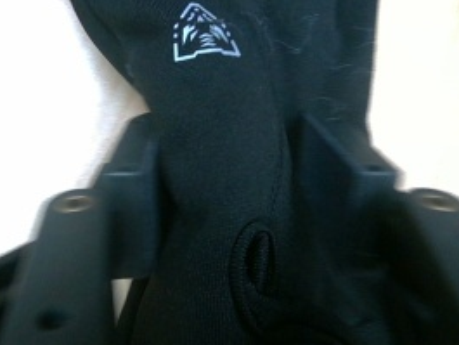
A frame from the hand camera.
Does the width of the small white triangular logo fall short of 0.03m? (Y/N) Y
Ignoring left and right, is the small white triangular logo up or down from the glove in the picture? Up
